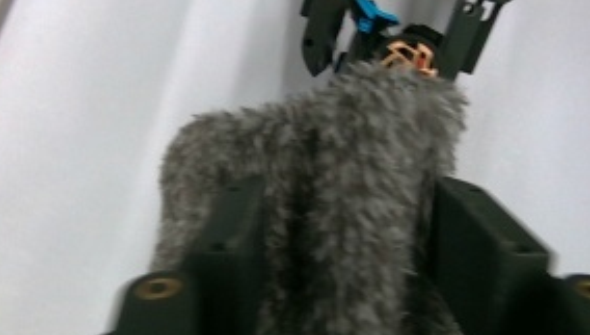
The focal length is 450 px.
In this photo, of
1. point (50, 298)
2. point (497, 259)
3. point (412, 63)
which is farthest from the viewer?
point (50, 298)

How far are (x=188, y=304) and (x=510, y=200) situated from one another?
16.1cm

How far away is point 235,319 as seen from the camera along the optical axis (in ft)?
0.24

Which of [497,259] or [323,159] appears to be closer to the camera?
[497,259]

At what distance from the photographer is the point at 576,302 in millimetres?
62

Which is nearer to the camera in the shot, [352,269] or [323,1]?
[352,269]

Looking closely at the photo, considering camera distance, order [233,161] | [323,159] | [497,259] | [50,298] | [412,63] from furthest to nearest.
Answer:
[50,298] > [412,63] > [233,161] > [323,159] > [497,259]

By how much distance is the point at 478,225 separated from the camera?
0.261ft

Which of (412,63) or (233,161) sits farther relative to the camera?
(412,63)

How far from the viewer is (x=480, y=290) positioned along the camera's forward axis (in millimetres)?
77

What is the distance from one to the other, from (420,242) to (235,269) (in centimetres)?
4.7

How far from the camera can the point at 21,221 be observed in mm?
198

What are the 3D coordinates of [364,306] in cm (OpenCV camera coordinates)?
(1.4, 2.8, 8.9)

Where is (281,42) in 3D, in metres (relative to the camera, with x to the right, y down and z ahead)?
(-0.006, -0.058, 0.213)

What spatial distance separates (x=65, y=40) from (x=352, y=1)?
0.14 metres

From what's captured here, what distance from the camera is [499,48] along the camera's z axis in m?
0.20

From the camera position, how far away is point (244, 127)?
0.12m

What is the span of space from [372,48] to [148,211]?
115mm

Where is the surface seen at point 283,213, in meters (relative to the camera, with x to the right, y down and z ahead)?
(-0.003, 0.011, 0.111)

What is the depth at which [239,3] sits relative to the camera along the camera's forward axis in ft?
0.72

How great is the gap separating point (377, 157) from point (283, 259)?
0.108ft

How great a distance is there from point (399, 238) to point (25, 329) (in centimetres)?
16.9

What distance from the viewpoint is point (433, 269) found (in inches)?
3.86
